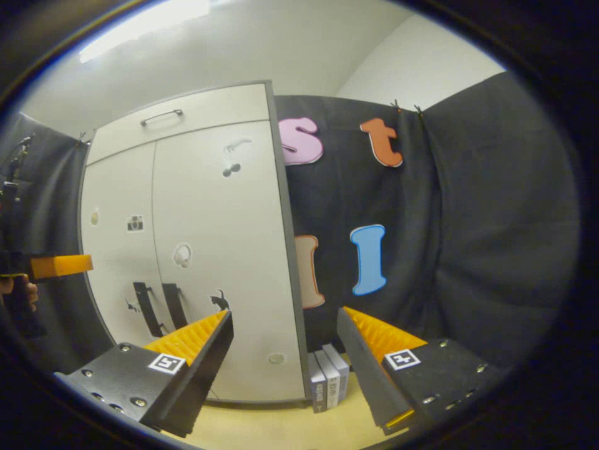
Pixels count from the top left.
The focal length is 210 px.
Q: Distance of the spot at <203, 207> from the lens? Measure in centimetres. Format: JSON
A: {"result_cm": 32.7}
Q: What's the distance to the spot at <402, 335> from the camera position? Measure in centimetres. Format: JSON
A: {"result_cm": 9.4}
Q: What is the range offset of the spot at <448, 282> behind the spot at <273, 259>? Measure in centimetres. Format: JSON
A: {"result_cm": 33.4}
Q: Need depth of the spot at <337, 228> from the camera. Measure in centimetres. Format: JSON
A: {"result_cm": 71.3}
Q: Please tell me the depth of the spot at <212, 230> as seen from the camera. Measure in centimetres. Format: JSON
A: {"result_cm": 32.9}
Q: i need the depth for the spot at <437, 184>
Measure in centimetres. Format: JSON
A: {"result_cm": 75.7}
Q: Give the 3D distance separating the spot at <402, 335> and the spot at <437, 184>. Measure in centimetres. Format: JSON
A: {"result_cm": 92.7}
